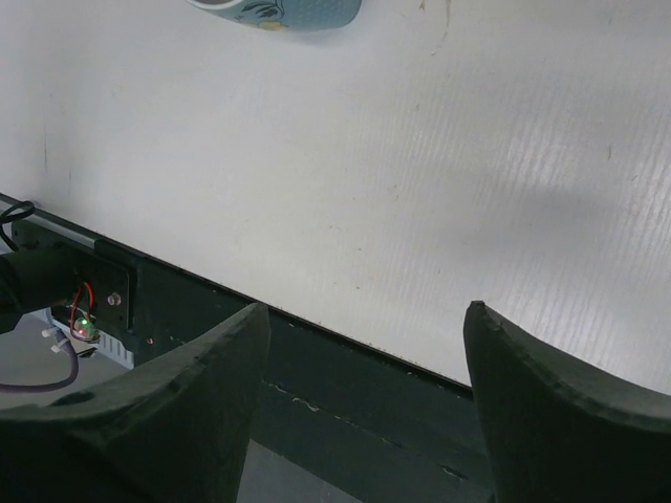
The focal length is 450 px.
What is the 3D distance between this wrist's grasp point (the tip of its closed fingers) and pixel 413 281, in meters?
0.17

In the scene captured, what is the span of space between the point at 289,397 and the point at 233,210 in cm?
16.5

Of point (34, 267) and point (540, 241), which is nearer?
point (540, 241)

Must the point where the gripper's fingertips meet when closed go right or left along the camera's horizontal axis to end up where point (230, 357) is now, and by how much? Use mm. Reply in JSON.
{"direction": "left", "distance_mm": 35}

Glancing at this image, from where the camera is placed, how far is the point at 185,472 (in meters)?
0.08

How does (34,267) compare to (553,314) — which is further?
(34,267)

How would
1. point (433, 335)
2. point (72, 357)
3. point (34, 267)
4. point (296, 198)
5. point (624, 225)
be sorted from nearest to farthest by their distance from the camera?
point (624, 225) → point (433, 335) → point (296, 198) → point (34, 267) → point (72, 357)

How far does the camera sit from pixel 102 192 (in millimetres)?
464

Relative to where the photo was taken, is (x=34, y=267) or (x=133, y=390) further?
(x=34, y=267)

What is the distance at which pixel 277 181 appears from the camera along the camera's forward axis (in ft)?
1.16

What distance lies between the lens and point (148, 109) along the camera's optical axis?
0.41m

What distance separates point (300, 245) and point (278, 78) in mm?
125

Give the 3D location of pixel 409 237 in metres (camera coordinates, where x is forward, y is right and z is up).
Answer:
(0.307, 0.051, 0.010)

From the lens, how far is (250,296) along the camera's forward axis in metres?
0.39

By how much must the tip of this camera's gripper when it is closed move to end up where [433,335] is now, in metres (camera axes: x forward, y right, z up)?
(0.162, 0.058, -0.040)

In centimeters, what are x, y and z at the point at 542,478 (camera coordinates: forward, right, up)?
(8.0, 3.8, -4.2)

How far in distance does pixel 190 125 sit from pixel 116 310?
213 millimetres

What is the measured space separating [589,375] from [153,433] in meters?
0.08

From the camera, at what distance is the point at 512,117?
26.0cm

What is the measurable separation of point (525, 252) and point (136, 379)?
0.788 ft

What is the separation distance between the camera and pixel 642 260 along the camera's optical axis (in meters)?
0.24

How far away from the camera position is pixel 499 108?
262mm

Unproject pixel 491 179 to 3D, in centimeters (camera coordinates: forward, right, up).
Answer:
(27.2, 9.6, 4.4)

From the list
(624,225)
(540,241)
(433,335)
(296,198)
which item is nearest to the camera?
(624,225)

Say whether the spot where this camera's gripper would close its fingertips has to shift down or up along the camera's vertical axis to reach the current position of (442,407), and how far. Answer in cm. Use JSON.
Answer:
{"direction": "down", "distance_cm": 9.2}

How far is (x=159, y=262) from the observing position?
0.45m

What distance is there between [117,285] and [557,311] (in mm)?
405
